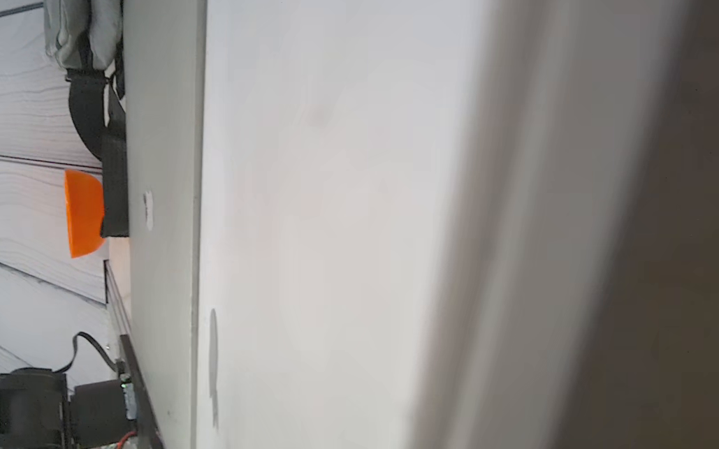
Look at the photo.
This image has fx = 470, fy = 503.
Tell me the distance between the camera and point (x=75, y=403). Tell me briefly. Along the camera's viewing axis, point (x=75, y=403) is 39.9 cm out.
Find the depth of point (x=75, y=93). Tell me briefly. The picture puts point (x=75, y=93) at a depth of 40.0 cm.
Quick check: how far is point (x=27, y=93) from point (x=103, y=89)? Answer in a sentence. Taking depth into account, point (x=27, y=93) and point (x=103, y=89) are 24.6 cm apart.
